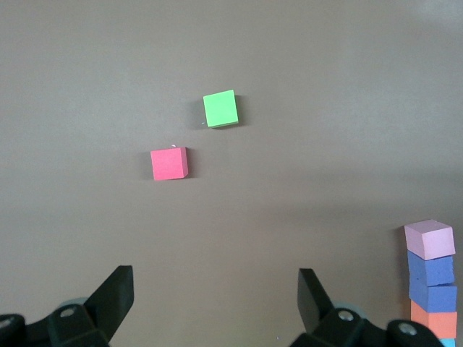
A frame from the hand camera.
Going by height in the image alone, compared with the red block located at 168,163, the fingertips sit lower.
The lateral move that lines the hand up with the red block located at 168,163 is 11.8 cm left.
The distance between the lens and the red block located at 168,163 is 55.4 cm.
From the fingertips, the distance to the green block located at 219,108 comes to 42.1 cm.
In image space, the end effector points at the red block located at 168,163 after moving up.
